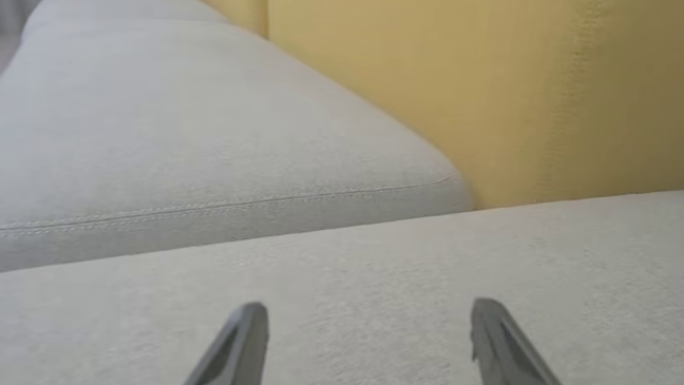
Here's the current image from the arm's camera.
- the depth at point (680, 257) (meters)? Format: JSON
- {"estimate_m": 0.349}
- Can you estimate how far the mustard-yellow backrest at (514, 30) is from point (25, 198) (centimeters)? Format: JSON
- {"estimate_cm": 52.9}
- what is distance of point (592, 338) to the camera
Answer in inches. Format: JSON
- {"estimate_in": 9.9}
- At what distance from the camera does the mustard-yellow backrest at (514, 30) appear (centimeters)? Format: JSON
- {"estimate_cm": 60.8}
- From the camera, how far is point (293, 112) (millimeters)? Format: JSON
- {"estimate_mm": 678}
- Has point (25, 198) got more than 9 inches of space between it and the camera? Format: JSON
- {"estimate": true}
